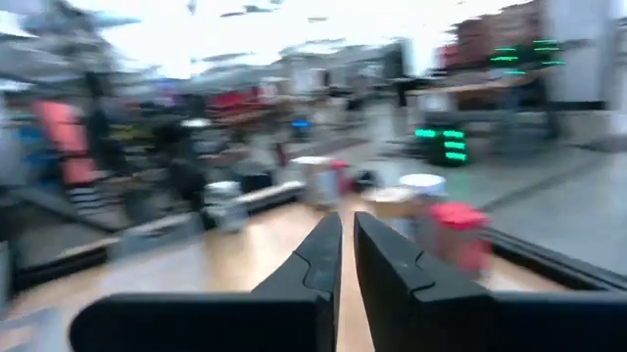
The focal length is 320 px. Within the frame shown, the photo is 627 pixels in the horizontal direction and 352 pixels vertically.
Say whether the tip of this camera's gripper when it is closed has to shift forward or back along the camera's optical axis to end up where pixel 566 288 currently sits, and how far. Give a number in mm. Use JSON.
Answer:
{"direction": "forward", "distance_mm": 228}

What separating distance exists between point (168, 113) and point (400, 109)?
168.95 inches

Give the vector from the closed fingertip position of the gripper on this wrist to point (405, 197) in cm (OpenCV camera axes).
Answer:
(10.1, 0.7, 28.0)

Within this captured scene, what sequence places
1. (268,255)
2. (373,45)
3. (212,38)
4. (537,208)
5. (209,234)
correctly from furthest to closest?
(373,45) → (212,38) → (537,208) → (209,234) → (268,255)

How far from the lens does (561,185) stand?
2.453 metres

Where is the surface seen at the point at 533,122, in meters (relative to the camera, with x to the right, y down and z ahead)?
(2.445, -0.596, 3.522)

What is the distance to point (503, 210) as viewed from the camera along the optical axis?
227.3cm

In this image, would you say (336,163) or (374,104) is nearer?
(336,163)

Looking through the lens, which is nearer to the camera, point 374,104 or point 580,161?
point 580,161

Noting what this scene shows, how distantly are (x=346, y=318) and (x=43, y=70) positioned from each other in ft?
12.151

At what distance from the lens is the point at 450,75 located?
147.50 inches

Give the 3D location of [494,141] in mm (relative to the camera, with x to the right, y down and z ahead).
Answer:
(2091, -405, 3676)

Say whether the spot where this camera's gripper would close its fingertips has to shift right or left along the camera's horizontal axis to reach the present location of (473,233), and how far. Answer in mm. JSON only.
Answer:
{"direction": "right", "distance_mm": 174}

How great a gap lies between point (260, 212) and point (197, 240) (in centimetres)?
15.9

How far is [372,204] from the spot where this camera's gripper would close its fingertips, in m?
0.299

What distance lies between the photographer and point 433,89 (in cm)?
360.2

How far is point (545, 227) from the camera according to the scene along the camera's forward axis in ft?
6.436

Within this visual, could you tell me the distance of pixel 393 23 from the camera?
4.506m

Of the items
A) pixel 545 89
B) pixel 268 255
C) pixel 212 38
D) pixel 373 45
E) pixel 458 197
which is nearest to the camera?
pixel 268 255

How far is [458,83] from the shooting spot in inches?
141.19

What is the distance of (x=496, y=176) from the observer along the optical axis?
2.893 meters

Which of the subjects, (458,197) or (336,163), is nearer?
(336,163)

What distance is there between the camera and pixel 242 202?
814 millimetres

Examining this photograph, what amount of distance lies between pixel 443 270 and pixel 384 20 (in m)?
5.070

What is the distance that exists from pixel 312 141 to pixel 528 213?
9.654 feet

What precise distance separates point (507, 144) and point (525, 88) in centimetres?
61.8

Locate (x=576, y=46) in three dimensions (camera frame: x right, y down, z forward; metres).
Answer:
(2.666, -1.316, 3.208)
